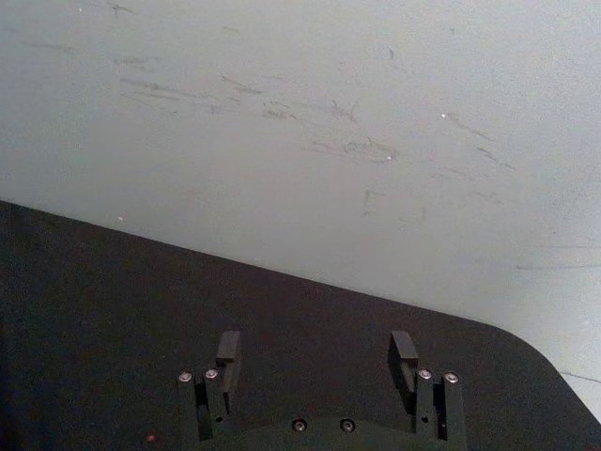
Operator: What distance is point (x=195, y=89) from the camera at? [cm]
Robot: ~35.1cm
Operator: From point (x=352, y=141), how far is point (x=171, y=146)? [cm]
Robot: ~18.2cm
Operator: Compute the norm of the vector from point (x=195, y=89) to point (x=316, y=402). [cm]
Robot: ~29.4cm
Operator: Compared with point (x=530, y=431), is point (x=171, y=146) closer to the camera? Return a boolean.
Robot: False
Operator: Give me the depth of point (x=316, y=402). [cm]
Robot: ~27.3cm
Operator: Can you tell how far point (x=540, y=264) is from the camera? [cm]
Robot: ~39.9cm
